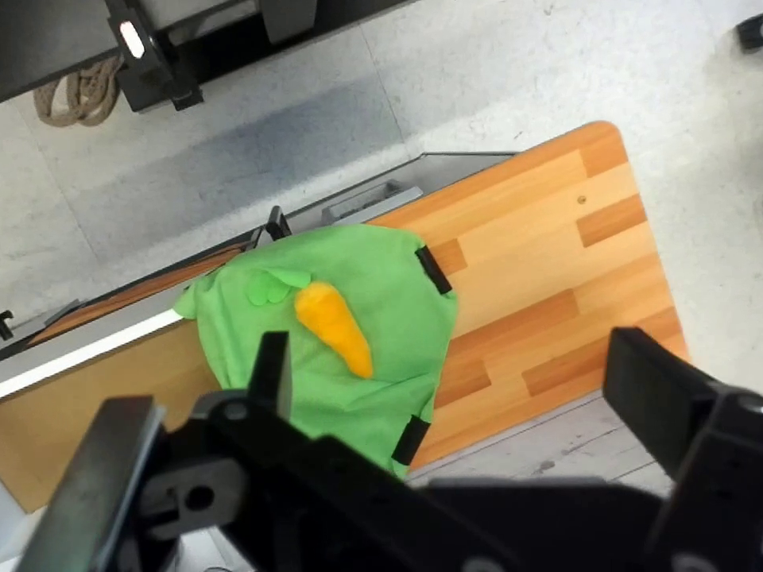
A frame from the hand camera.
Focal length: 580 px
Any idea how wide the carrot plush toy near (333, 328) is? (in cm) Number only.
3.6
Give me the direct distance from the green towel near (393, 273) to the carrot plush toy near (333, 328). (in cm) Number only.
7.7
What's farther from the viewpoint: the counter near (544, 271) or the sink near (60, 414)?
sink
